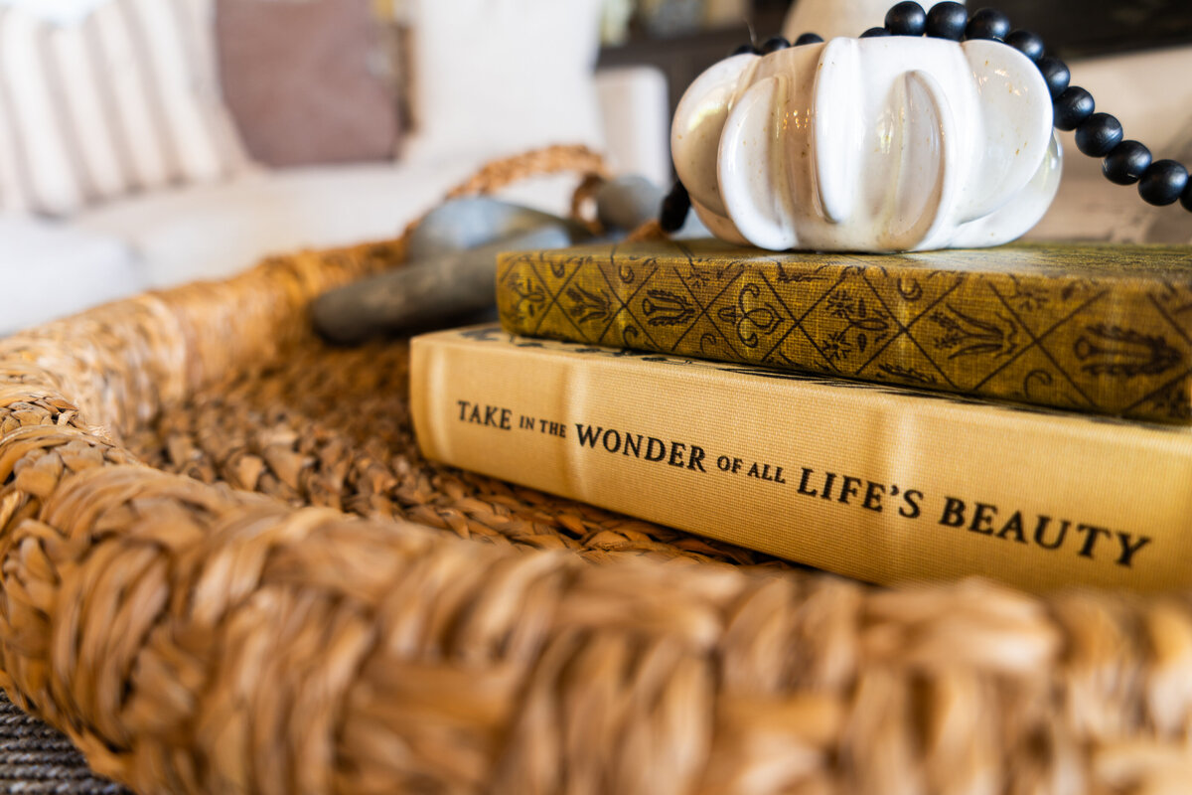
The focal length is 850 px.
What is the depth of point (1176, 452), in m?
0.19
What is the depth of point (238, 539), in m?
0.17
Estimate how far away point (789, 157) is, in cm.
24.6
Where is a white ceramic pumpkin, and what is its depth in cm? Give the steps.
Position in the image: (868, 147)
Endpoints: (671, 150), (1057, 143)
Span in pixels = √((1057 - 671)² + (150 - 143)²) = 386 px
True span ≈ 11.0 cm
Distance from the camera = focal length × true span / span in pixels = 850 × 11.0 / 386 = 24.2 cm
